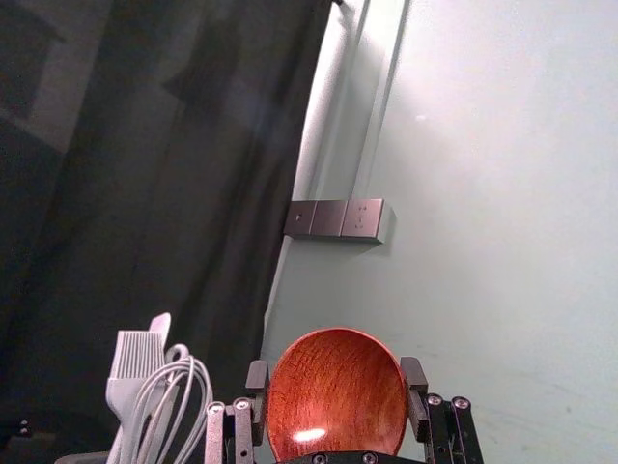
The spot at 161,258 appears at a camera distance of 79.8 cm.
The depth at the spot at 523,106 is 69.5 cm.
By my estimate, the spot at 125,198 is 76.1 cm from the camera.
Measured from the camera, the spot at 271,151 is 96.8 cm away.
By my estimate, the spot at 70,219 is 70.4 cm from the camera.
The depth at the spot at 159,321 is 29.0 cm.
